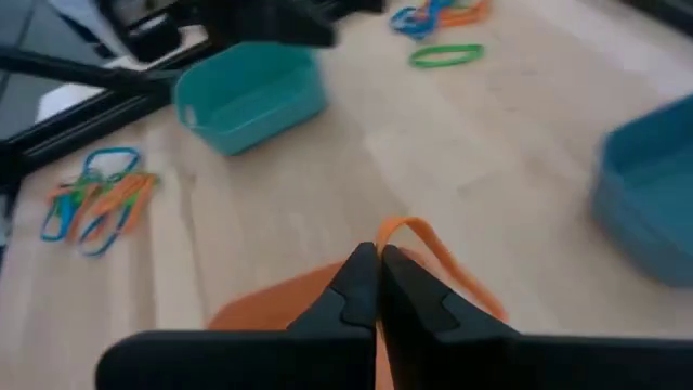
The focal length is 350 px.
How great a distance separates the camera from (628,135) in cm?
22.7

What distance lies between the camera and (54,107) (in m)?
0.548

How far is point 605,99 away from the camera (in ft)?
0.992

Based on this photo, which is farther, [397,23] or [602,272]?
[397,23]

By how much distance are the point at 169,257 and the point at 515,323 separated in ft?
0.989

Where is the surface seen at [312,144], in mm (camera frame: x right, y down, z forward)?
(-37, -54, 364)

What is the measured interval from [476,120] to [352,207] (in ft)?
0.463

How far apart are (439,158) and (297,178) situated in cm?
13.6

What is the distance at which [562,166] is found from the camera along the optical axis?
0.919ft

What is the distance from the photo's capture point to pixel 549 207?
0.266m

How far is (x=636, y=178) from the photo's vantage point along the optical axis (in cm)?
25.6

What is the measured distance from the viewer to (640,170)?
0.256 m

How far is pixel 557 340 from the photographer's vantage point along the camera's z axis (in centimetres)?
3.6

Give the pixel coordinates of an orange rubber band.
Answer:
(417, 232)

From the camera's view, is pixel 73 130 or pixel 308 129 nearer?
pixel 308 129

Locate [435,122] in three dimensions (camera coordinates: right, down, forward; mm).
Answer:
(84, -71, 337)

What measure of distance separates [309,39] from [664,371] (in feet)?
0.585

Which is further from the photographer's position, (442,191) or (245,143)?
(245,143)
